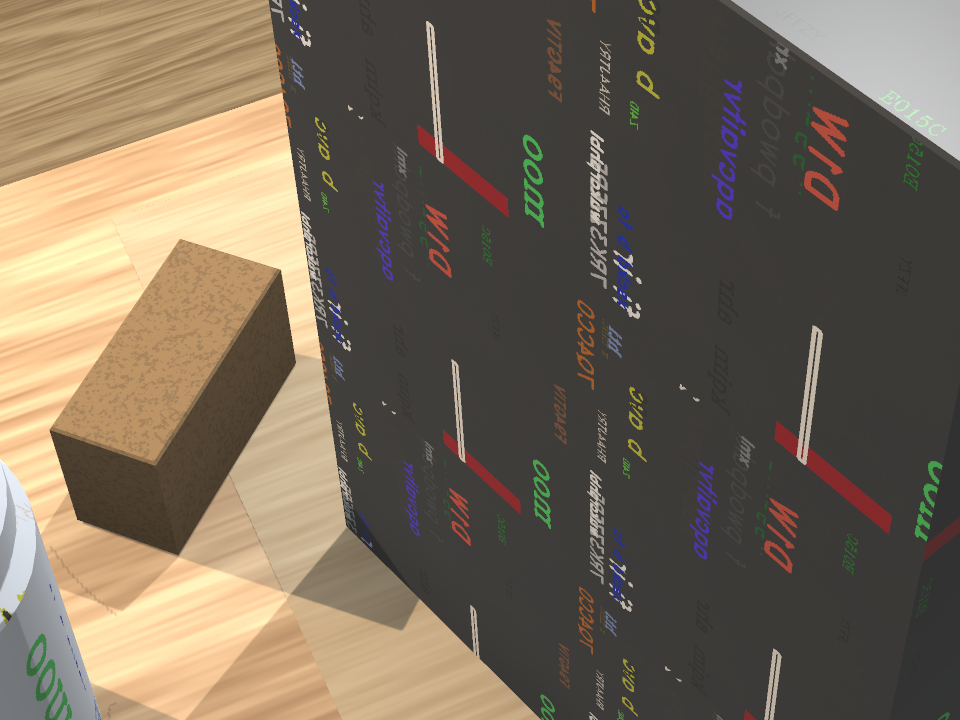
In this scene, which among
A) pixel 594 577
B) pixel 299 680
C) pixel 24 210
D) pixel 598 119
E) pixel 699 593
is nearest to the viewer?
pixel 598 119

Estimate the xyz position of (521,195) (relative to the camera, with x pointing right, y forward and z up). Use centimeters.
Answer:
(0.9, 45.8, 3.4)

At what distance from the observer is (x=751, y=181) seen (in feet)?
1.264

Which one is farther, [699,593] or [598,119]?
[699,593]

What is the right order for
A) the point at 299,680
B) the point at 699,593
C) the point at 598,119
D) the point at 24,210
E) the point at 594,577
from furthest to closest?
the point at 24,210 > the point at 299,680 > the point at 594,577 > the point at 699,593 > the point at 598,119

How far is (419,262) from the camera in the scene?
0.518 m

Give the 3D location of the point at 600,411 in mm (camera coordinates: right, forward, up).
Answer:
(26, 484, -11)

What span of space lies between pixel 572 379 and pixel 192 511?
211mm

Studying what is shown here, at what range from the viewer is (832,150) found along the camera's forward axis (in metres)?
0.361

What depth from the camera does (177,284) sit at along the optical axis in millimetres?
670

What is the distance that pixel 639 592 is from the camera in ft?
1.706

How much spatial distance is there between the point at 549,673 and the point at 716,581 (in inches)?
4.87

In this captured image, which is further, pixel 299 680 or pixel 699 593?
pixel 299 680

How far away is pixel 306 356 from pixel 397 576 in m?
0.091

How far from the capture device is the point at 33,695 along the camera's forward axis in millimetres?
546

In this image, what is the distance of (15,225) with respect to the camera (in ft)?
2.469

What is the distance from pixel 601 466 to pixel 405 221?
0.073m

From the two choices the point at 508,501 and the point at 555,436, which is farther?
the point at 508,501

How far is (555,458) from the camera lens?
1.695ft

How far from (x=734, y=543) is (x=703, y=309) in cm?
6.6

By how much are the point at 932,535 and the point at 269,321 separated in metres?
0.313

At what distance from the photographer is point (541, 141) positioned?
1.437ft

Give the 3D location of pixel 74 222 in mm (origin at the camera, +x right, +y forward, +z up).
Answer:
(-138, 752, 47)
